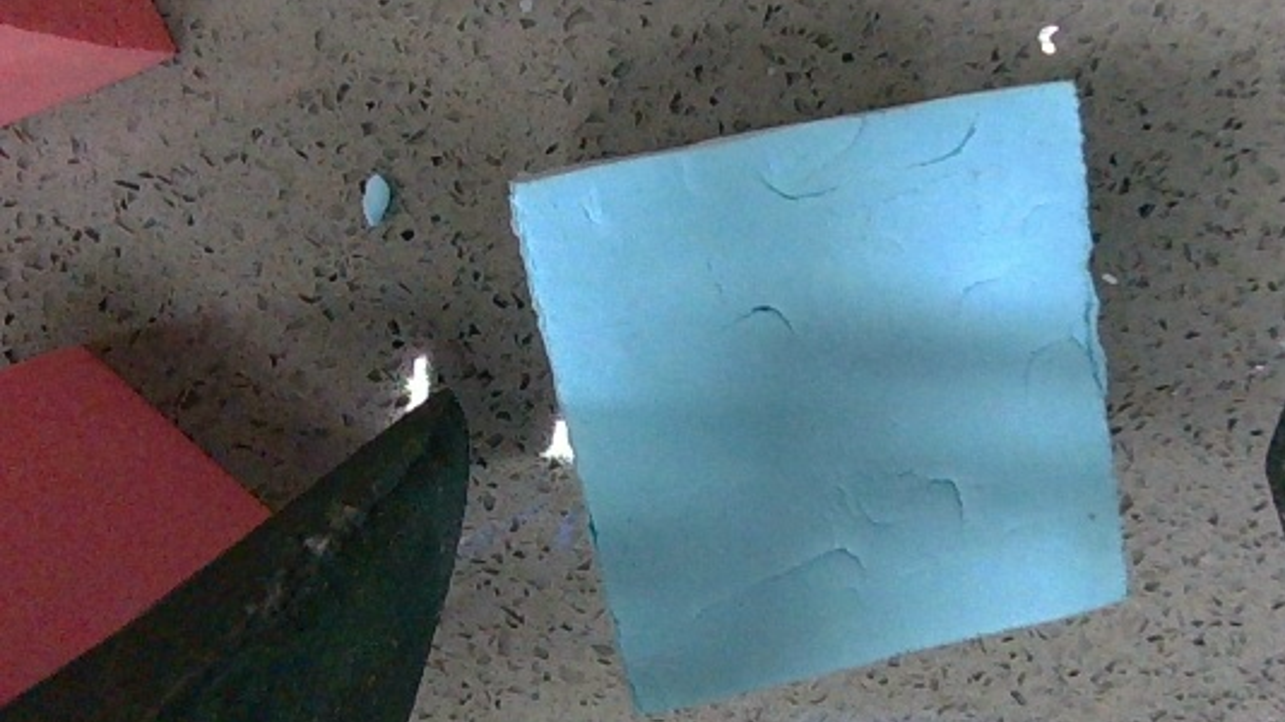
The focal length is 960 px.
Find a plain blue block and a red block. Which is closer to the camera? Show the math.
Plain blue block: at (821, 328), depth ~ 9.9 cm
Red block: at (114, 509), depth ~ 12.0 cm
Depths: 9.9 < 12.0
Closer to the camera: plain blue block
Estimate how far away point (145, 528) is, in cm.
12.1
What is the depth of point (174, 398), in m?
0.15
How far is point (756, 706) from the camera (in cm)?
16.5
